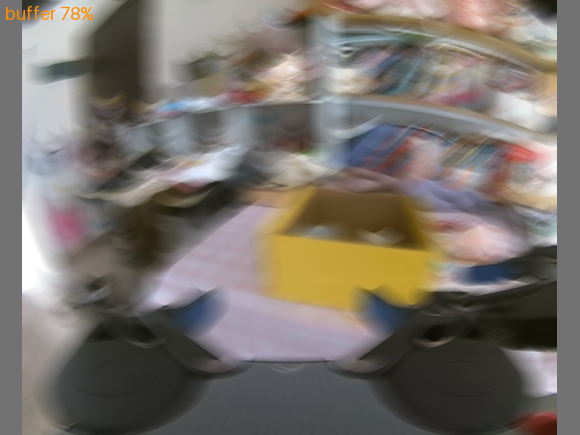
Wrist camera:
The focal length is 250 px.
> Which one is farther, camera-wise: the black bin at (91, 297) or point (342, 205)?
the black bin at (91, 297)
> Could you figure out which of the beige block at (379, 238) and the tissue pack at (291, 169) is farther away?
the tissue pack
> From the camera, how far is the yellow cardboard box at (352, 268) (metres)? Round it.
0.32 m
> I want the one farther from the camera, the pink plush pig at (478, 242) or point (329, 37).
point (329, 37)
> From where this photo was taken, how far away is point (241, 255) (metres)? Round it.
0.49 m
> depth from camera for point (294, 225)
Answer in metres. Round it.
0.46 m
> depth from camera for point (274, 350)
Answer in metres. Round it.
0.40 m
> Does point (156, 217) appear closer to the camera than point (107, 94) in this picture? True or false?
true
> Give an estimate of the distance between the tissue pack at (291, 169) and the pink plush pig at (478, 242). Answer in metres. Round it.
0.52 m
